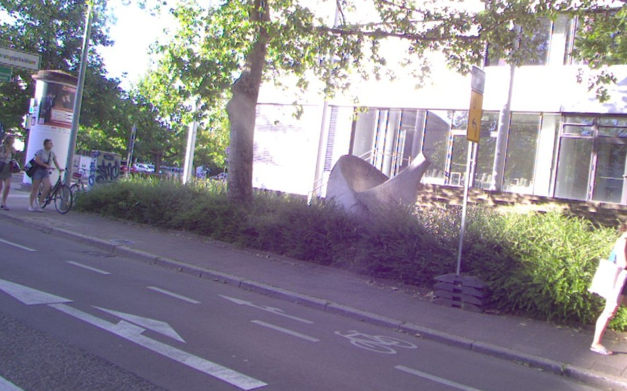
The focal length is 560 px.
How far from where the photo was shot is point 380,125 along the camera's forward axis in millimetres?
27468

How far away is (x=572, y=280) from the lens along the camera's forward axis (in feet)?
25.0

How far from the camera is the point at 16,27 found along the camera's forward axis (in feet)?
124

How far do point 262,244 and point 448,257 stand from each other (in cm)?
418

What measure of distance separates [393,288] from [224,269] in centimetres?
286

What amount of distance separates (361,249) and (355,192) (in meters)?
1.25

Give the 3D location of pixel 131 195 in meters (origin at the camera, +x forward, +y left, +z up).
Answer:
(14.26, 4.39, 0.00)

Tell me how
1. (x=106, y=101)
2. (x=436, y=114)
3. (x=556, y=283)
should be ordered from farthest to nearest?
(x=106, y=101) → (x=436, y=114) → (x=556, y=283)

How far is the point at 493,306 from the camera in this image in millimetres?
8301

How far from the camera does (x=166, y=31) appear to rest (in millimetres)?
17630

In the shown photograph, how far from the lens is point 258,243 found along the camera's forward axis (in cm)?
1157

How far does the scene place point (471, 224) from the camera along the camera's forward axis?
29.8 feet

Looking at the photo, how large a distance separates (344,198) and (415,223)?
193 centimetres

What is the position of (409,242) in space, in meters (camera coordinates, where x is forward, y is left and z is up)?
(9.34, -1.63, -0.77)

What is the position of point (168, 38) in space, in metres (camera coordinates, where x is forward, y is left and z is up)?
(17.23, 4.26, 4.50)

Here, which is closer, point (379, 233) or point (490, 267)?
point (490, 267)

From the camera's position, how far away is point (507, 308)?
810cm

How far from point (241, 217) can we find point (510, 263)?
234 inches

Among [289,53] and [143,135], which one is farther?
[143,135]

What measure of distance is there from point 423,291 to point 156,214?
7091 millimetres

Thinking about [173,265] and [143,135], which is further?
[143,135]

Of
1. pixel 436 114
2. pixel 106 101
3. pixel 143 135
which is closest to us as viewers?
pixel 436 114

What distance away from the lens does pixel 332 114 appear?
88.0ft
